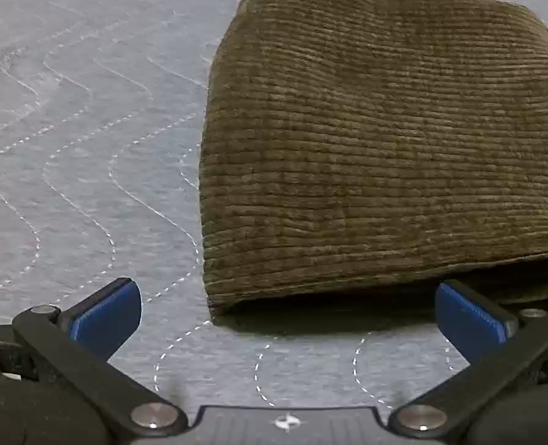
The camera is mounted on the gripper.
- Estimate the distance between the camera and pixel (428, 270). Answer in metres. Tell me briefly.
- Close to 0.204 meters.
- Estimate the distance between the camera and pixel (393, 276). Answer in metres. Tell me briefly.
- Close to 0.205 meters.
- Estimate the distance between the camera and pixel (523, 66). Answer in metres. Tell me briefly.
- Close to 0.286 meters.
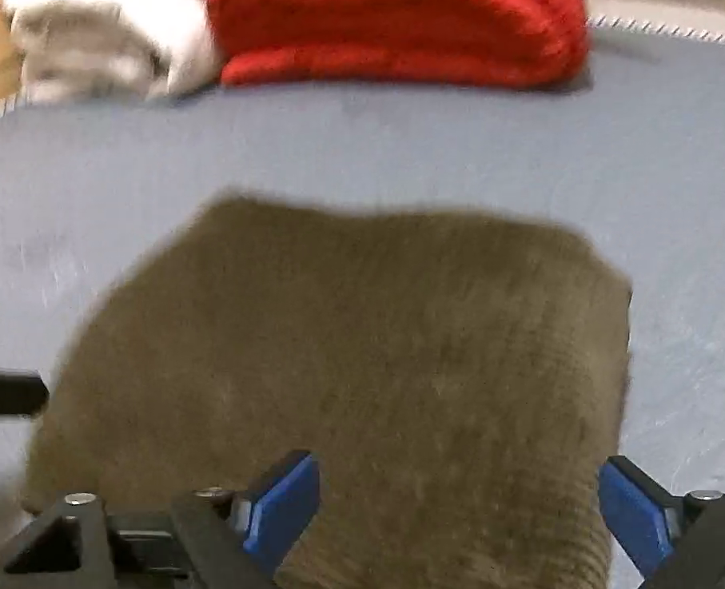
- Estimate the distance between the camera and pixel (123, 122). Answer in metres. Tell me briefly.
- Close to 0.878 meters.
- Estimate the distance between the camera and pixel (609, 192). Answer in metres. Tell me briefly.
- Close to 0.530 meters.
- Estimate the distance between the camera and pixel (68, 310). Answer in metres. Tell me briefly.
- Close to 0.475 meters.
